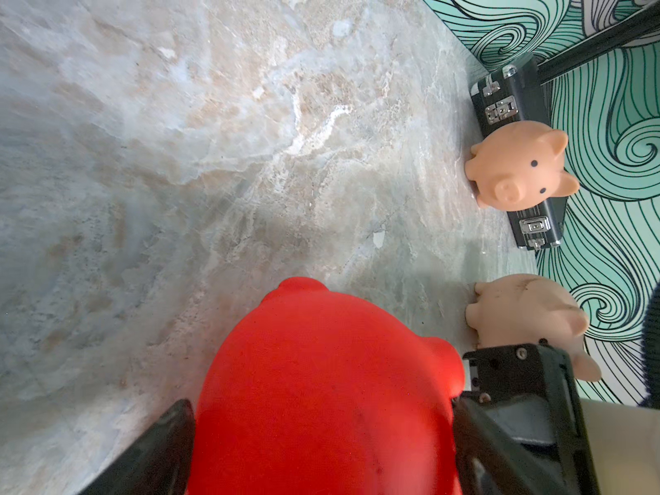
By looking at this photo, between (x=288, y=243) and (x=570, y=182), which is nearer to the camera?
(x=288, y=243)

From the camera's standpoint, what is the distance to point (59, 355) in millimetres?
100

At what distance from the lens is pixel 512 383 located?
0.562ft

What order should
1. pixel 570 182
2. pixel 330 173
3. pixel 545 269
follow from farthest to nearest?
1. pixel 545 269
2. pixel 570 182
3. pixel 330 173

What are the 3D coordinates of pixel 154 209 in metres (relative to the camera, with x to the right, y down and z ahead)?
(-0.083, -0.017, 0.128)

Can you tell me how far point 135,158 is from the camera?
12.6 centimetres

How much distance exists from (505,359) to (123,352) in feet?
0.695

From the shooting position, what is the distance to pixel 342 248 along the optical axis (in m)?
0.211

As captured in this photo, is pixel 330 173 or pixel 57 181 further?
pixel 330 173

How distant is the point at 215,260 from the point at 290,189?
6.8 centimetres

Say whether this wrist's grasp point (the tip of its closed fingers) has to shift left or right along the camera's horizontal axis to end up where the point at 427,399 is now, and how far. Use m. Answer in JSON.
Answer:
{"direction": "right", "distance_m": 0.035}

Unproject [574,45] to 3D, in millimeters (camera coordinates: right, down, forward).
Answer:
(513, -396, 612)

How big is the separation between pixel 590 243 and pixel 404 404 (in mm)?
764

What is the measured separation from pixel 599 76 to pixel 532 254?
0.368 meters

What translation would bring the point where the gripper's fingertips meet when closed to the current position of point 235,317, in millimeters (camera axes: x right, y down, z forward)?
(-48, -16, 54)

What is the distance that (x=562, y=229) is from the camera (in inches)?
19.97

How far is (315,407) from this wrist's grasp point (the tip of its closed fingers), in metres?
0.017

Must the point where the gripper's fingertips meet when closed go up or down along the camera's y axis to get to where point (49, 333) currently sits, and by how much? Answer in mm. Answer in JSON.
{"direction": "up", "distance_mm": 22}

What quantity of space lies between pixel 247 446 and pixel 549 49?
849 mm

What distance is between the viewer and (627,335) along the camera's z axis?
1.939 ft

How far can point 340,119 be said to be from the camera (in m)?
0.228

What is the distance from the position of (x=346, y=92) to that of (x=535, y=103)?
41.7cm

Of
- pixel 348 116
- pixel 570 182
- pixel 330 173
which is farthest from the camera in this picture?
pixel 570 182

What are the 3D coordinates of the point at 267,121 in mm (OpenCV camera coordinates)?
(-41, -76, 179)

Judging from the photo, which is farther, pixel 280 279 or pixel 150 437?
pixel 280 279

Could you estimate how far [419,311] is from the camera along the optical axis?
0.273 m

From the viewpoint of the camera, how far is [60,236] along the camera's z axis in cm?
10.5
